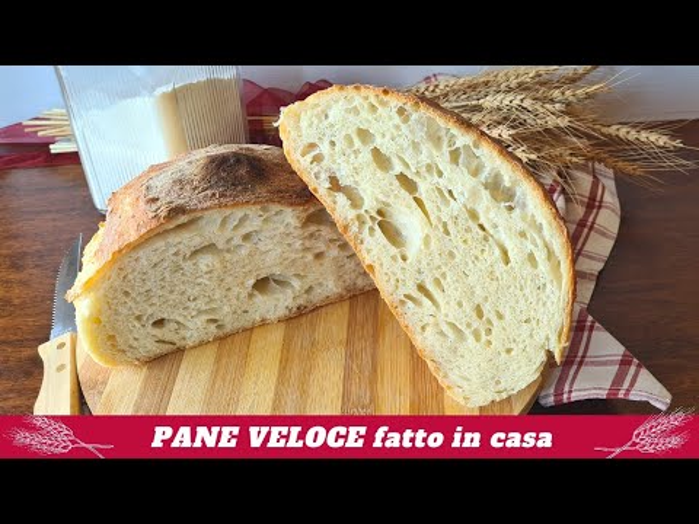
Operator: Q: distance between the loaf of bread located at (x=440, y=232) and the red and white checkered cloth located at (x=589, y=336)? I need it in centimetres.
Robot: 12.9
